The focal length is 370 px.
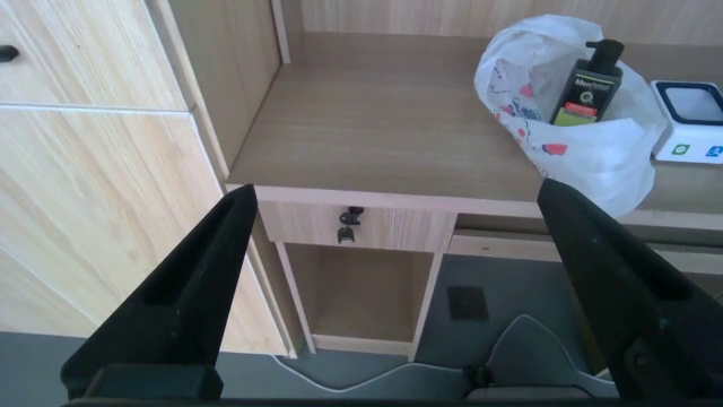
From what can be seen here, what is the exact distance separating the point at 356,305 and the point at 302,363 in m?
0.22

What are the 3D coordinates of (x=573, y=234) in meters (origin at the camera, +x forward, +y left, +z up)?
(0.108, -0.063, -0.007)

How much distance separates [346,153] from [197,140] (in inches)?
7.68

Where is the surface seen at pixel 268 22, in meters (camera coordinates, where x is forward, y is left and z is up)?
(0.607, 0.152, 0.313)

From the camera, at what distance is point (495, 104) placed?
20.40 inches

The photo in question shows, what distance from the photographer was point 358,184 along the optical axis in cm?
48.1

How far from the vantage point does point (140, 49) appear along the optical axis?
13.73 inches

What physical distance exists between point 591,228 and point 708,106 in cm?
60.9

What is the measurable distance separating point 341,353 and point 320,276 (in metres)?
0.23

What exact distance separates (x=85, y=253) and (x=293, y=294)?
373 millimetres

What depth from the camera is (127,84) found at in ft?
1.24

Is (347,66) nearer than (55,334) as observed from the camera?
Yes

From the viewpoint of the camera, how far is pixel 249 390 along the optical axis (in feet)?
3.18

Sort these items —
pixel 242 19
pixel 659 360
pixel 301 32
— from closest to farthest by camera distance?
pixel 659 360 < pixel 242 19 < pixel 301 32

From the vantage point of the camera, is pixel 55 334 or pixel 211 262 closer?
pixel 211 262

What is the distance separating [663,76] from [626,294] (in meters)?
0.83

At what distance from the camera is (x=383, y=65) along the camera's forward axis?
67.4cm

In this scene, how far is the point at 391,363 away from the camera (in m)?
1.00

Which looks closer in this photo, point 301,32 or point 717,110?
point 717,110

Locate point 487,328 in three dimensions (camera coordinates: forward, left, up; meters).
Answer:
(1.051, -0.364, -0.336)

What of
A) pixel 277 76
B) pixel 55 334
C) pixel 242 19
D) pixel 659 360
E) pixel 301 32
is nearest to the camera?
pixel 659 360

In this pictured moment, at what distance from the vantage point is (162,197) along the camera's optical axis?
1.665 ft

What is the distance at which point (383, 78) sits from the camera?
64.5 centimetres
